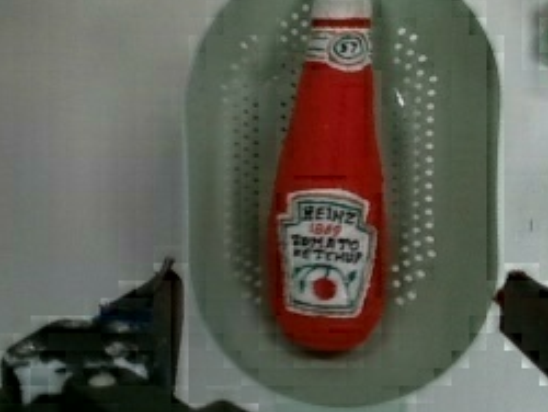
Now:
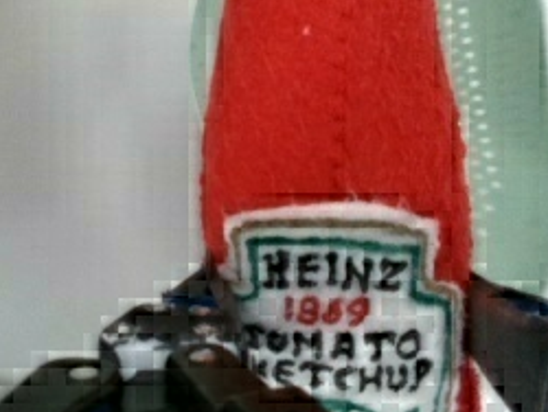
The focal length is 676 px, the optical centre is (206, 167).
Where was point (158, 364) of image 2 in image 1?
moved
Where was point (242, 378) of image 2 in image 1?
on the gripper
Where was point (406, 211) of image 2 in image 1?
[356, 190]
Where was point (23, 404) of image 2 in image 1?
on the gripper
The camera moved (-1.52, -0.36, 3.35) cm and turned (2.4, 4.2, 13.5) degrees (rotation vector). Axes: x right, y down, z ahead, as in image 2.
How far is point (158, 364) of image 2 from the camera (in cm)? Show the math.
Match in image 1: it moved, so can't triangulate
Depth ≈ 11.5 cm
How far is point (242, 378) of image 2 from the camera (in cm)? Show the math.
Match in image 1: it moves with the camera, so can't triangulate
Depth ≈ 10.4 cm
